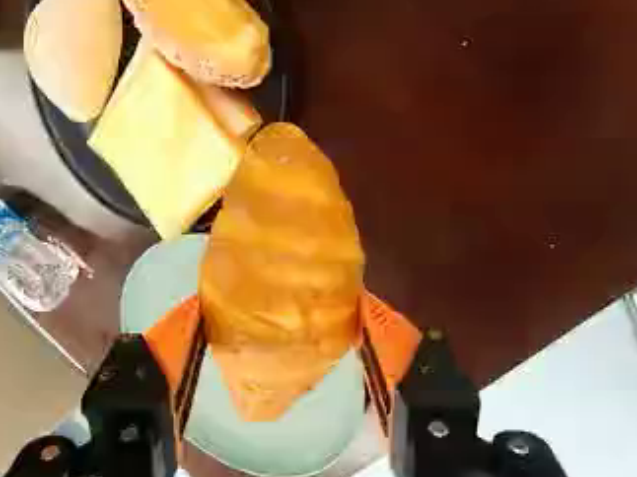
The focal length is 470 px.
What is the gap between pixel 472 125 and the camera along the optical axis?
0.313 metres

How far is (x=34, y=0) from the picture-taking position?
0.381 metres

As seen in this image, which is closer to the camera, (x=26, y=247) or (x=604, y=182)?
(x=604, y=182)

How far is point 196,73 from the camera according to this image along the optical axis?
309 mm

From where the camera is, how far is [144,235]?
45.7cm

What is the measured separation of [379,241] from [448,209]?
0.186ft

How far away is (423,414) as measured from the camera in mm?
129

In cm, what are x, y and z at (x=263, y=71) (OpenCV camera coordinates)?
(-3.8, -11.5, 32.0)

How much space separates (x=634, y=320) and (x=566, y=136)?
72.0cm

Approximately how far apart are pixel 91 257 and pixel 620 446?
1.244m

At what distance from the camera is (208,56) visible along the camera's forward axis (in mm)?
295

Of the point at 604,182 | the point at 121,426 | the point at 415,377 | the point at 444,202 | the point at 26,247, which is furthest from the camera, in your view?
the point at 26,247

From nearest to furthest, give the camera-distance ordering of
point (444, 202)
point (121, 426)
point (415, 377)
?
point (121, 426) < point (415, 377) < point (444, 202)

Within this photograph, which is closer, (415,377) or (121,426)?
(121,426)

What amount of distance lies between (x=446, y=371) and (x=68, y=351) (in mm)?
561

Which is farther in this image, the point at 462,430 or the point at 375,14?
the point at 375,14

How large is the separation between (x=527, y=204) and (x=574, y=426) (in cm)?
109.6

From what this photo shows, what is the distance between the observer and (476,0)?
0.285 m

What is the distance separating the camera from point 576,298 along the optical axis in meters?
0.331

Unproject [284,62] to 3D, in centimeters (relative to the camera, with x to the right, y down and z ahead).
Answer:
(-2.4, -12.7, 33.5)

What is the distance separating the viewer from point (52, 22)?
1.080 ft

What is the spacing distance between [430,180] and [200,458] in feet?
1.378

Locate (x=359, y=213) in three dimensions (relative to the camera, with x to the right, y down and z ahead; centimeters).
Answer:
(3.1, -1.9, 36.3)
